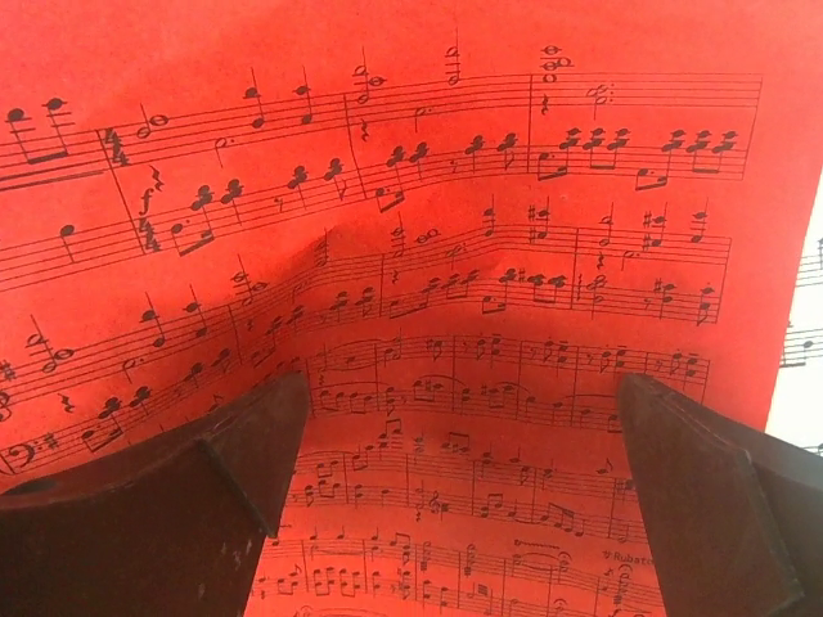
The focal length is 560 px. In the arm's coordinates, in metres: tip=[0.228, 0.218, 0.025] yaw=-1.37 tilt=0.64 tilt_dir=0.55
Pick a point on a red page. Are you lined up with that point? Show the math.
Red page: at (450, 205)
Spot straight below the gripper: (467, 376)
Gap right in the image: about -0.003 m
Gap up in the image: about 0.047 m
Image right, in the arm's axes = (cos(yaw), sin(yaw)) = (cos(-1.37), sin(-1.37)) = (0.199, -0.980)
Image up, in the arm's axes = (-sin(yaw), cos(yaw)) = (0.980, 0.199)
Move = gap right * image right + gap up * image up = -0.003 * (0.199, -0.980) + 0.047 * (0.980, 0.199) = (0.045, 0.012) m
New position = tip + move = (0.228, 0.218) + (0.045, 0.012) = (0.273, 0.230) m
Length of the move = sqrt(0.045^2 + 0.012^2) = 0.047 m
Lined up (within 0.02 m)? 0.047 >= 0.02, so no
